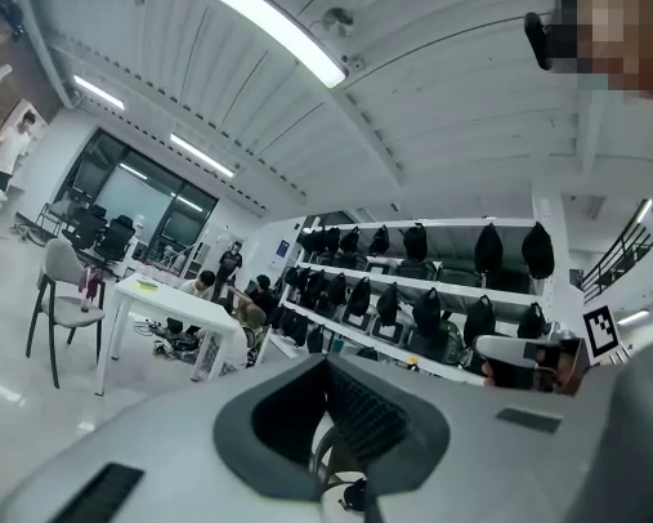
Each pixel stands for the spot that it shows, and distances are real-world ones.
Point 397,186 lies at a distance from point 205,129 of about 288 cm.
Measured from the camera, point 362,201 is 282 cm away.
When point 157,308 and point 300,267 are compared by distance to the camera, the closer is point 157,308.
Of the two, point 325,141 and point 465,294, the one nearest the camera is point 465,294.
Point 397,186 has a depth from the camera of 220 cm.
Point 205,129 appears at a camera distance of 229 cm.
